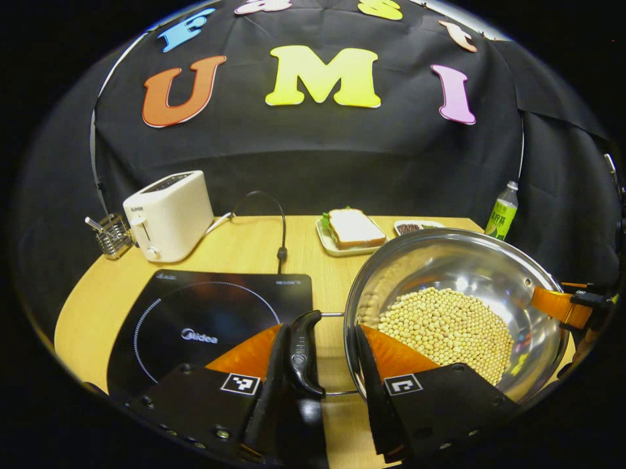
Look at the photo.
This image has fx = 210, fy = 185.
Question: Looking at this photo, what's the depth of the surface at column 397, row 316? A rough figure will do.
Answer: 19 cm

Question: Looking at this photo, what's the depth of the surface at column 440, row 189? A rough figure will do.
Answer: 60 cm

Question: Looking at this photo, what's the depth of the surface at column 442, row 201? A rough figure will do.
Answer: 62 cm

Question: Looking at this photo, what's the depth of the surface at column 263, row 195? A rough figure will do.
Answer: 60 cm

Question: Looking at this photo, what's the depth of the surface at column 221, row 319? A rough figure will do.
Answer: 20 cm

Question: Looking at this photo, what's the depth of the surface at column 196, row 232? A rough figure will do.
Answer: 42 cm

